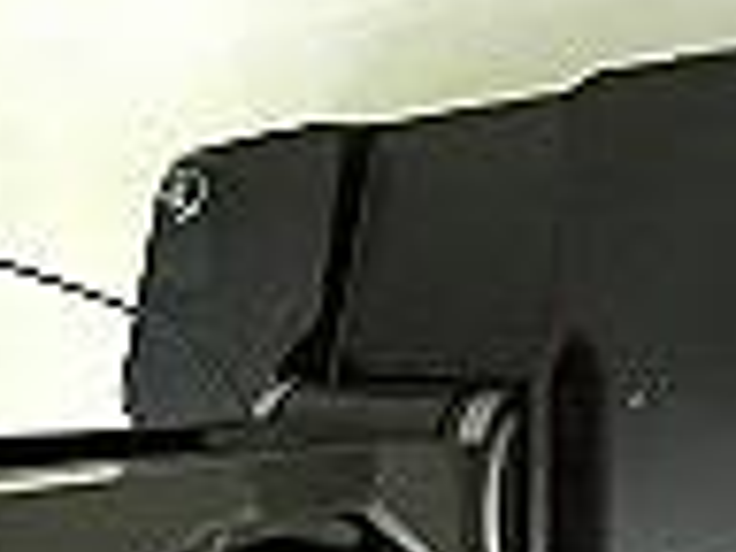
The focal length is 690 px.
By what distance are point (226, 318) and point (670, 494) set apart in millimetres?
384

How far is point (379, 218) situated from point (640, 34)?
392mm

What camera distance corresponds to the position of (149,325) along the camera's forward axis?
677mm

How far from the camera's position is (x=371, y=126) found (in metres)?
0.651

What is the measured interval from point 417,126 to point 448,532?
379 mm

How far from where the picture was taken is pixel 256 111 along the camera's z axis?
3.353ft

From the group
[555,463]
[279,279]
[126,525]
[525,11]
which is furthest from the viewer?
[525,11]

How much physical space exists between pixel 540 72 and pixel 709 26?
0.176 metres

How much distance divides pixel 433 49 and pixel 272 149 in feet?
1.127

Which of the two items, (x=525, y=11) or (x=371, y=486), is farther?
(x=525, y=11)

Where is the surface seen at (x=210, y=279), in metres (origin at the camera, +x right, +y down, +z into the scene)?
(-0.149, 0.004, 0.651)

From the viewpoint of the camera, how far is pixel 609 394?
44.0 cm

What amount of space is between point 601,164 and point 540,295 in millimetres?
100

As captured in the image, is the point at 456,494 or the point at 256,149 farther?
the point at 256,149

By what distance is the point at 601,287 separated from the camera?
17.94 inches

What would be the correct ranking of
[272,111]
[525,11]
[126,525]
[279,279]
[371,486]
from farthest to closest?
[272,111]
[525,11]
[279,279]
[371,486]
[126,525]

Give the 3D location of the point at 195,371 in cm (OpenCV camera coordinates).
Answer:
(-15.9, 8.9, 63.4)

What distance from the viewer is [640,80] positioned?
0.476 metres

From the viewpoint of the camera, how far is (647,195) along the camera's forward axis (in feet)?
1.503

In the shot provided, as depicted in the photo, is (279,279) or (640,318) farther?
(279,279)

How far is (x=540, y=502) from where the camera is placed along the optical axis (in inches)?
16.41

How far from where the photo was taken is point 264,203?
639 millimetres

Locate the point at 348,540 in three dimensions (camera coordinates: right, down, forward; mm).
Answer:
(-10, 139, 365)
